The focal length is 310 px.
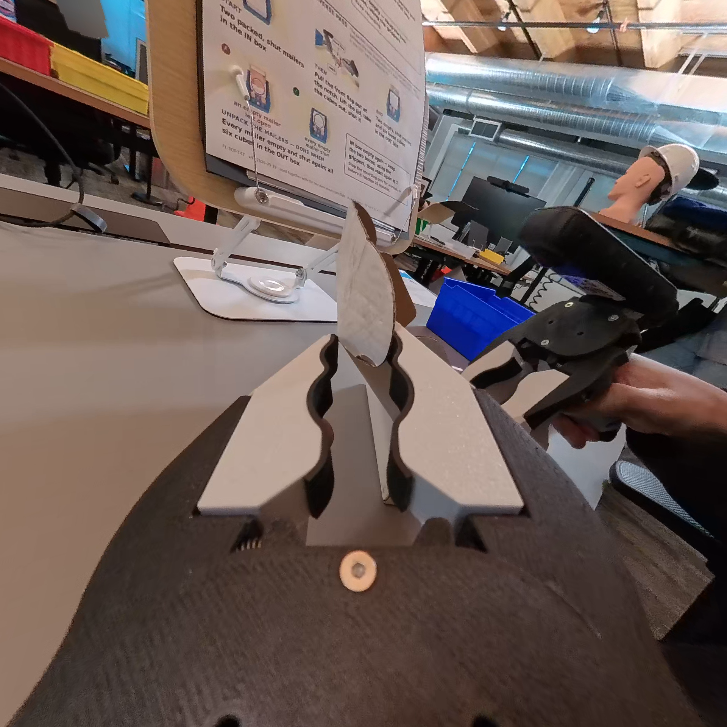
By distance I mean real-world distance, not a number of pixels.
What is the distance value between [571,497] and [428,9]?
688.0 cm

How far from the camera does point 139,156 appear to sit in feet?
10.725

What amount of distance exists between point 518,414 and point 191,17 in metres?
0.375

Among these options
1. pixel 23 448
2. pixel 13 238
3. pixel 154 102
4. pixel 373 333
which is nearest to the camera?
pixel 373 333

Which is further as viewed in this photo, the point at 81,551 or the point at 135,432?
the point at 135,432

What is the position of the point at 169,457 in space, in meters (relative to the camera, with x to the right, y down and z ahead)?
(-0.124, 0.060, 0.194)

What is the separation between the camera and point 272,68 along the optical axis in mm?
269

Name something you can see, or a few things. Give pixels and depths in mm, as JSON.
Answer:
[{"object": "blue bin", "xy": [472, 319], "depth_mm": 542}, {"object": "white stand", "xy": [311, 211], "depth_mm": 313}, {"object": "grey table", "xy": [98, 334], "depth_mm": 255}]

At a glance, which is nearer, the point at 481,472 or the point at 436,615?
the point at 436,615

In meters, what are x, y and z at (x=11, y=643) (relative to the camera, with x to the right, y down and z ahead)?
(-0.131, 0.104, 0.113)

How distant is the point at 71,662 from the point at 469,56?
22.534 ft

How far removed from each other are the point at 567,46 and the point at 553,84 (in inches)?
22.37

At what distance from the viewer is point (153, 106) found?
0.740ft

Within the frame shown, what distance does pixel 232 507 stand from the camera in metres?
0.064

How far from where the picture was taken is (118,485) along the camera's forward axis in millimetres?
170

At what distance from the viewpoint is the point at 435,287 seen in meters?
3.656

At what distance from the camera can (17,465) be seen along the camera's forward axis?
15.9cm

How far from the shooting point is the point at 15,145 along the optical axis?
151.1cm
